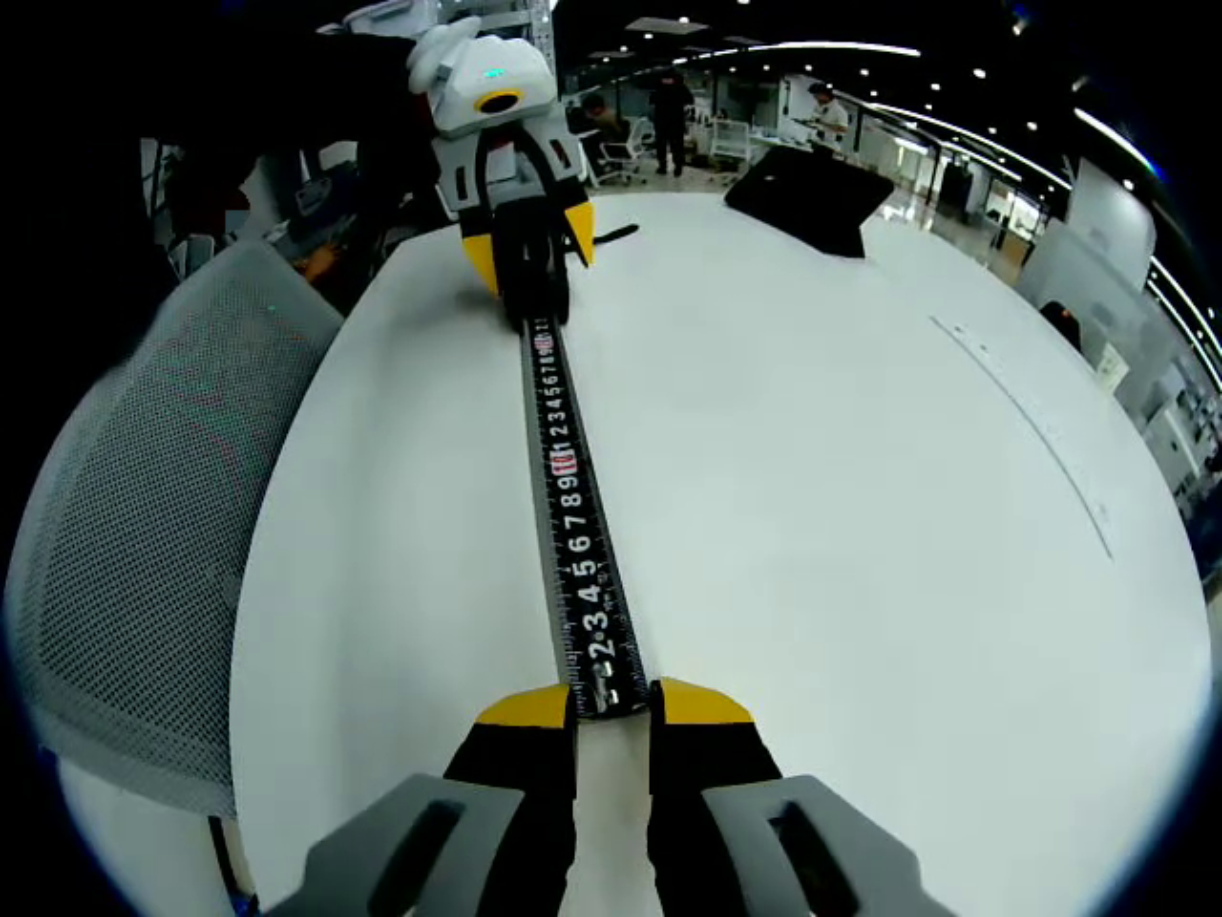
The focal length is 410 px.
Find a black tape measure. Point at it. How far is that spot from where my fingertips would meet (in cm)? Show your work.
Where the fingertips would meet: at (627, 667), depth ≈ 12.5 cm
Black tape measure: at (587, 602), depth ≈ 13.5 cm
Ahead = object depth - fingertip depth = 13.5 - 12.5 = 1.0 cm
Right of the fingertips ≈ -1.4 cm
Down from the fingertips ≈ -2.1 cm
Total distance = sqrt(ahead^2 + right^2 + down^2) = sqrt(1.0^2 + (-1.4)^2 + (-2.1)^2) = 2.7 cm
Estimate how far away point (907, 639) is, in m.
0.126
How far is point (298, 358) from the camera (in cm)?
28.3
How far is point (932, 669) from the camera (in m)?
0.117
